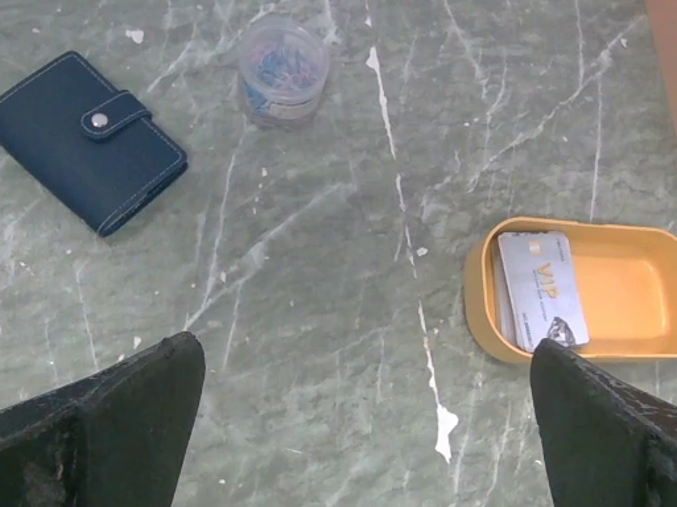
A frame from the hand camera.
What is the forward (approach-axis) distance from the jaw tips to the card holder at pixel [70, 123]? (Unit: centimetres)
21.9

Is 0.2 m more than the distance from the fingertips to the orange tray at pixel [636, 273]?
No.

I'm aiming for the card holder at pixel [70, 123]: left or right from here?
left

